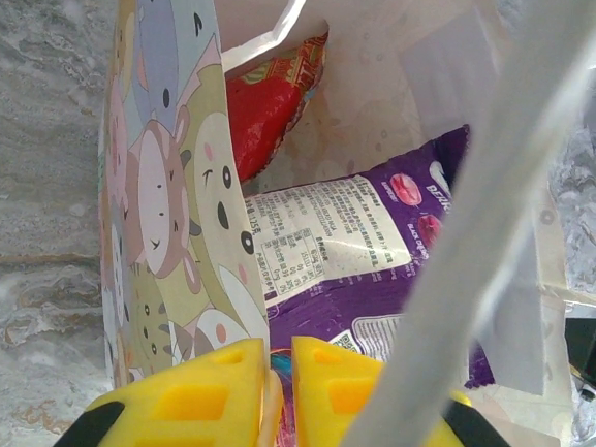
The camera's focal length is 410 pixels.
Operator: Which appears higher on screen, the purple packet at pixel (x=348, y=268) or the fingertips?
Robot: The purple packet at pixel (x=348, y=268)
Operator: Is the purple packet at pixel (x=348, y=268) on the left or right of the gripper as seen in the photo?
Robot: Right
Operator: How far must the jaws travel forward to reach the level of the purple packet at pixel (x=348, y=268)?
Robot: Roughly 5.4cm
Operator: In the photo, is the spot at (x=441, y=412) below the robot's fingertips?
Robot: Yes
